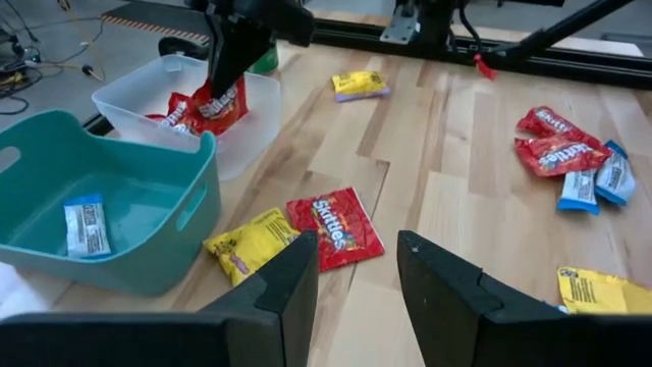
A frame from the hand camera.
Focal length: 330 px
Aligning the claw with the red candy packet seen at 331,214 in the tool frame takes 0.3 in left and 3.1 in down.
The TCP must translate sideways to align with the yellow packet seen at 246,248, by 3.2 in left.
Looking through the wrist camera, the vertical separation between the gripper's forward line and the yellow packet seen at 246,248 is 3.5 in down.
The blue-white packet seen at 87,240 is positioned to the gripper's left.
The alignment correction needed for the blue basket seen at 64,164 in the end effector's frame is 11.3 in left and 1.5 in down.
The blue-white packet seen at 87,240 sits 11.2 in from the camera.
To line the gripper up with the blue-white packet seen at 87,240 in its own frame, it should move 8.7 in left and 3.4 in down.
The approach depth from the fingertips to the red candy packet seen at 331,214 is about 7.7 in.
